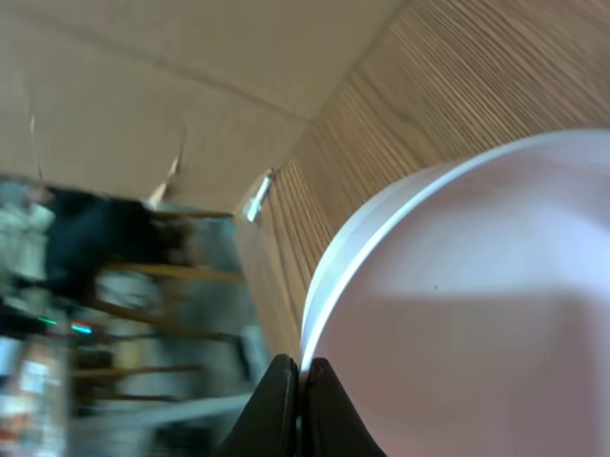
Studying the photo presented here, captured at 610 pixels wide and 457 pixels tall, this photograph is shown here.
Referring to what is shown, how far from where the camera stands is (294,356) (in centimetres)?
40.6

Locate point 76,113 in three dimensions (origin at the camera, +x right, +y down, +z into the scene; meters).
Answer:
(-0.185, -0.093, 0.332)

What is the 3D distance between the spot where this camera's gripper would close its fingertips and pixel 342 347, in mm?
40

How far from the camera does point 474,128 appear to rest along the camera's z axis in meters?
0.29

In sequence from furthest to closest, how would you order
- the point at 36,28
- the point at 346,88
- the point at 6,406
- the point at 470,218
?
the point at 6,406 → the point at 346,88 → the point at 36,28 → the point at 470,218

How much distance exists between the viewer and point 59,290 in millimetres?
1047

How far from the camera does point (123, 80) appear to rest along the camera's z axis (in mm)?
327

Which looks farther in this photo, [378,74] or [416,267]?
[378,74]

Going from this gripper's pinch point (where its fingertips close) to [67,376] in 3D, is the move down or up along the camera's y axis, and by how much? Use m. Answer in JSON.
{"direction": "down", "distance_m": 0.318}

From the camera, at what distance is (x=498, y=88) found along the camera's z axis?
0.28 meters

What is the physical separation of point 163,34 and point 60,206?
3.023 ft

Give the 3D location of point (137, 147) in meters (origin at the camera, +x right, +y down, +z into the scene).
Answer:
(-0.151, -0.073, 0.372)

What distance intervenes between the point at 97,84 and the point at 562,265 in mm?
335

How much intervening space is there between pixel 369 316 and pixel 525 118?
0.20 meters

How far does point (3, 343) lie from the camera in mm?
1014

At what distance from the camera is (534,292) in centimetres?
14.5

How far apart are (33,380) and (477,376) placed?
1168 millimetres

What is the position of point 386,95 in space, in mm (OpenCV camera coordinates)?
(71, -115, 358)

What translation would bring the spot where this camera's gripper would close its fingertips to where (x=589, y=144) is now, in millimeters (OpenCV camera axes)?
(71, -55, 5)

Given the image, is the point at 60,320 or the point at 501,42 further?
the point at 60,320

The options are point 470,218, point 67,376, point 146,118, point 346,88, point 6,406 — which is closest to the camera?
point 470,218

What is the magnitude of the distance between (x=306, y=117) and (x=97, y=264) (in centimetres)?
84.7

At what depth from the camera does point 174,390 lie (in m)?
1.46

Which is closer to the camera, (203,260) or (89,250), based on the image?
(89,250)

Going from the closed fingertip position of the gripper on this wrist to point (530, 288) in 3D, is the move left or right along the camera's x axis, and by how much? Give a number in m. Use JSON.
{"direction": "right", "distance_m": 0.081}

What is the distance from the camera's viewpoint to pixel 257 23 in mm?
330

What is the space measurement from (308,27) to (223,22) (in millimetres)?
71
